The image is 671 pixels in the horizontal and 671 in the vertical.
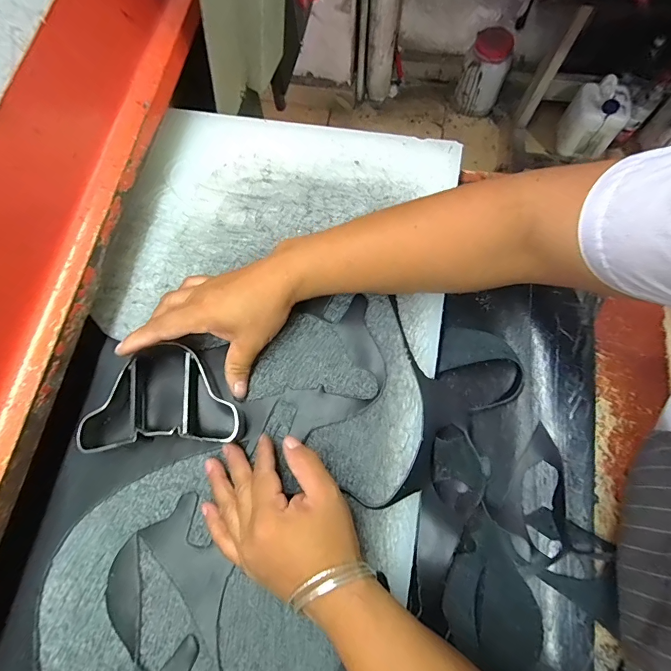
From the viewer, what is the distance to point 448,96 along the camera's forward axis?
1.806m

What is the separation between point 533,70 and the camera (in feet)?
5.429

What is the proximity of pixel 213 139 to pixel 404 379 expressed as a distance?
35.1 cm

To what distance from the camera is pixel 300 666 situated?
31.3cm

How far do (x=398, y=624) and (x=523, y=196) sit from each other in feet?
1.023

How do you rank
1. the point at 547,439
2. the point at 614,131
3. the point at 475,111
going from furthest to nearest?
the point at 475,111 > the point at 614,131 > the point at 547,439

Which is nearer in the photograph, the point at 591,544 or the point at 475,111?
the point at 591,544

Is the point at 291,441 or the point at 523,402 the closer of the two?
the point at 291,441

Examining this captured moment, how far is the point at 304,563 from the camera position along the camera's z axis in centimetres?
28.0

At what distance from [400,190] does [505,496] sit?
1.052 feet

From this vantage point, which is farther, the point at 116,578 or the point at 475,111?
the point at 475,111

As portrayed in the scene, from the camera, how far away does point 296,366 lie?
15.04 inches

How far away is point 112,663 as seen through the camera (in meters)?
0.317

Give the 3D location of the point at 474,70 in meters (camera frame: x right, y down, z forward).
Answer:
(0.545, -1.040, 1.571)

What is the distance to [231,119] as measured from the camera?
1.545ft

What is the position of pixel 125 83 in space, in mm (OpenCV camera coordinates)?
(-202, -242, 375)

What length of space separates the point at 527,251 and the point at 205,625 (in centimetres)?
38.7

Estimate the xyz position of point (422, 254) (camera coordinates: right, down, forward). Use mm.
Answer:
(70, -66, 329)

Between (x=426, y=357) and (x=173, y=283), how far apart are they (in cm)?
26.4

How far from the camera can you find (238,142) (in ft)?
1.502

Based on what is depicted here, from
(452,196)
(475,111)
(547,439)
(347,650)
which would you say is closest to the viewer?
(347,650)

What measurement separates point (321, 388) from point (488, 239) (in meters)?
0.190

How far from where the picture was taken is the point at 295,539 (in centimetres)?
28.2
